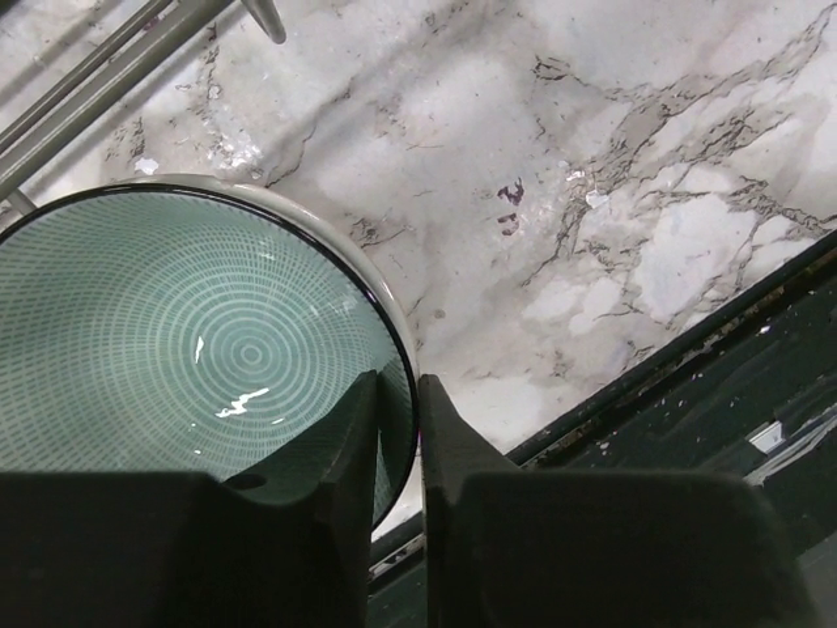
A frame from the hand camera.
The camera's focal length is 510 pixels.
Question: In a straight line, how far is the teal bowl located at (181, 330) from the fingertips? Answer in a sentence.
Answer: I estimate 7.1 cm.

